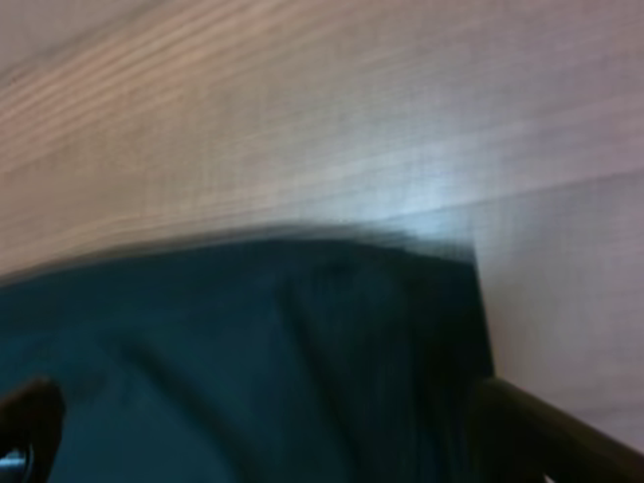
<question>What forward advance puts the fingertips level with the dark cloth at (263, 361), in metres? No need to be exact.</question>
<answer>0.12 m in the pointing direction.</answer>
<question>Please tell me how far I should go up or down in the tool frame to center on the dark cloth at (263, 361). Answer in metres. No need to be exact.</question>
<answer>Move 0.09 m down.</answer>
